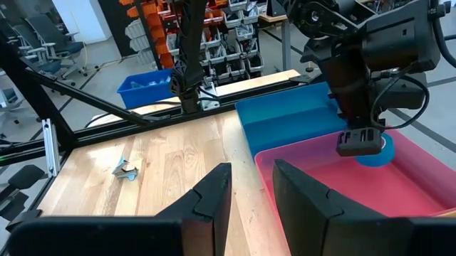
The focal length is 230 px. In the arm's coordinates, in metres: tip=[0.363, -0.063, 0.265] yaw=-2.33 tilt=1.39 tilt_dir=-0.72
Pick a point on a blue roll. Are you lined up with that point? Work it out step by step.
Blue roll: pixel (377, 160)
Going straight down, the gripper lands: below the image
Error right in the image ≈ 0.205 m
Error up in the image ≈ 0.221 m
Image right, in the arm's axes = (cos(yaw), sin(yaw)) = (cos(-2.33), sin(-2.33)) = (-0.688, -0.725)
Image up, in the arm's axes = (-sin(yaw), cos(yaw)) = (0.725, -0.688)
Move = error right · image right + error up · image up = 0.205 · (-0.688, -0.725) + 0.221 · (0.725, -0.688) = (0.019, -0.301) m
Goal = tip + move = (0.363, -0.063) + (0.019, -0.301) = (0.382, -0.364) m
Distance to move = √(0.019² + (-0.301)²) = 0.302 m
Lined up (within 0.02 m)? 0.302 ≥ 0.02, so no
